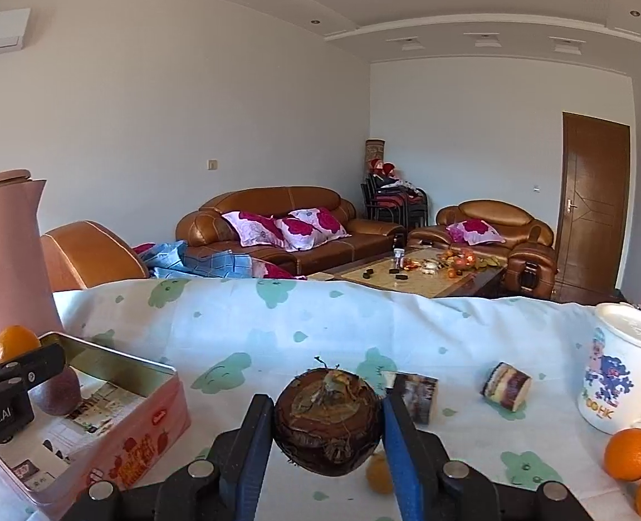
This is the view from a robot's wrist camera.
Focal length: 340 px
Between the hard brown fruit seen at column 328, row 422 and pixel column 309, row 52, the one closer to the camera is the hard brown fruit seen at column 328, row 422.
Between pixel column 114, row 111 and pixel column 522, row 338, the one closer to the camera is pixel column 522, row 338.
Between pixel column 184, row 225 and pixel column 400, row 155, the one closer to the camera is pixel column 184, row 225.
Looking through the camera, pixel column 325, row 154 is about three hundred ninety-four centimetres away.
